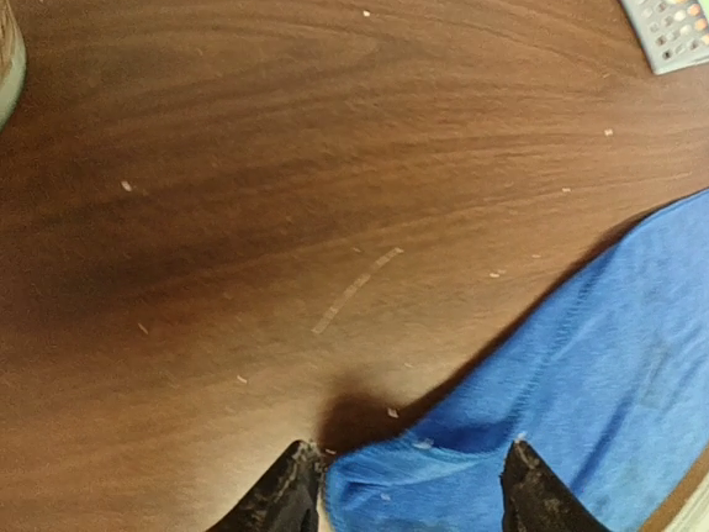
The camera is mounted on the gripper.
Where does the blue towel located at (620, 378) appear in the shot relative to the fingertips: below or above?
above

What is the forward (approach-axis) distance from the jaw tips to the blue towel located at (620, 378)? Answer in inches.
5.6

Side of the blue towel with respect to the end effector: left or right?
right

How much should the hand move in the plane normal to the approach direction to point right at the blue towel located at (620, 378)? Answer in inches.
right 6.2 / down 4.4

